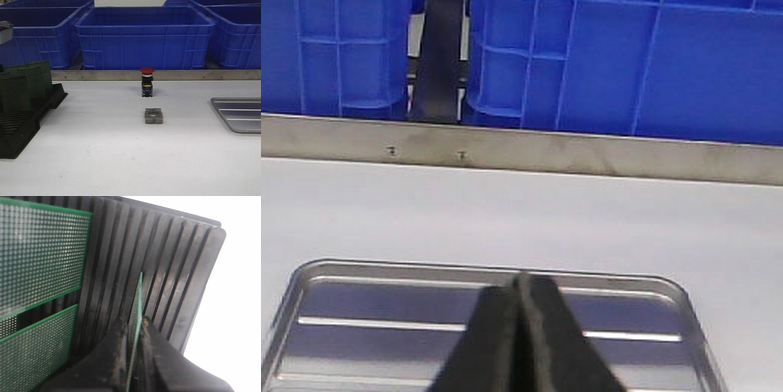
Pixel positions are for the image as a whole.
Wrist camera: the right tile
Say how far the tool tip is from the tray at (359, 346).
Around 30.2 cm.
